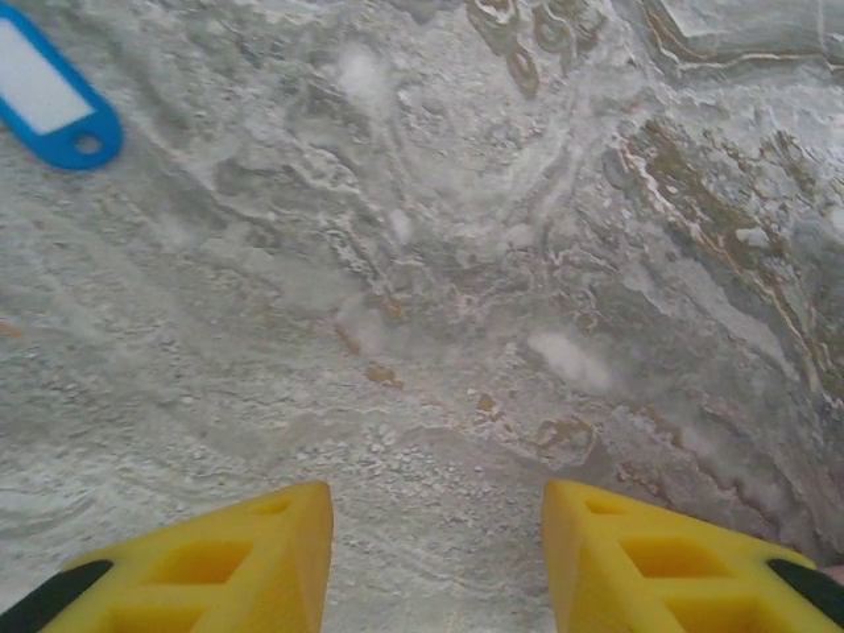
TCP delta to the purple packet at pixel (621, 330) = Not in view
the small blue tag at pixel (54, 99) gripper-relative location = 0.096 meters left, 0.066 meters up, 0.070 meters forward
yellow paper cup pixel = No yellow paper cup in view
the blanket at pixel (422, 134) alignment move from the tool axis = Not in view
